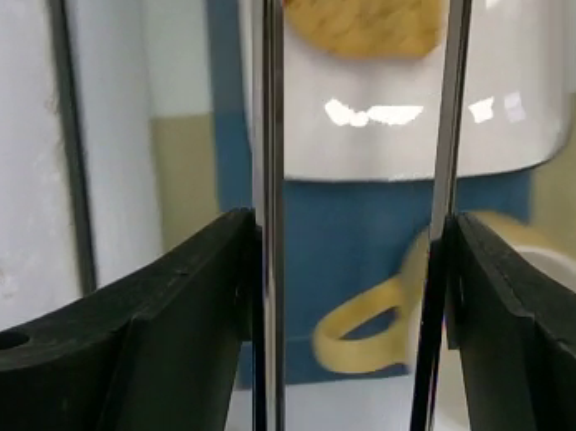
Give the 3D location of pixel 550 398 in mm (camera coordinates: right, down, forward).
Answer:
(26, 19, 65)

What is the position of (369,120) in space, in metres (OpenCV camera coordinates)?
(0.039, -0.045, 0.305)

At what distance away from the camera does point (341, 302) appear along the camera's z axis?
349 mm

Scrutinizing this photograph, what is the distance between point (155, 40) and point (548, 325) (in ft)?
0.912

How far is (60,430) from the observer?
0.221 feet

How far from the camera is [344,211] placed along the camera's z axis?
1.101 feet

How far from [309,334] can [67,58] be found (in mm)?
186

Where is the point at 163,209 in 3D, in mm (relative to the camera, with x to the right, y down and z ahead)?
(-62, -4, 343)

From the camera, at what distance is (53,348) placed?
0.256 ft

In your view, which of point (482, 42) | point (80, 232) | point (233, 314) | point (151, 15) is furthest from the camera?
point (80, 232)

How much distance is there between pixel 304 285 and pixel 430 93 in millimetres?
119

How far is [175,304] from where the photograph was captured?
9.9 centimetres

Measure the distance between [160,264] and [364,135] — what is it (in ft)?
0.673

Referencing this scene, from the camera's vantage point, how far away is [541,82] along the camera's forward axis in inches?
11.53

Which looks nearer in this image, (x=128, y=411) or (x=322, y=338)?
(x=128, y=411)

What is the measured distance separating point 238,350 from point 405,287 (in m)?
0.170

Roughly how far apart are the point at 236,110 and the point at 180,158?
0.123 ft

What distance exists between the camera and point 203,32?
0.318 m

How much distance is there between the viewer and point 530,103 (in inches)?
11.65

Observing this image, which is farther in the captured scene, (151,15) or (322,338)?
(151,15)

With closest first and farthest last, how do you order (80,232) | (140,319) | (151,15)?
(140,319) → (151,15) → (80,232)

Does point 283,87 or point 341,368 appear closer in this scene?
point 341,368

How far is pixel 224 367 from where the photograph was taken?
5.14 inches
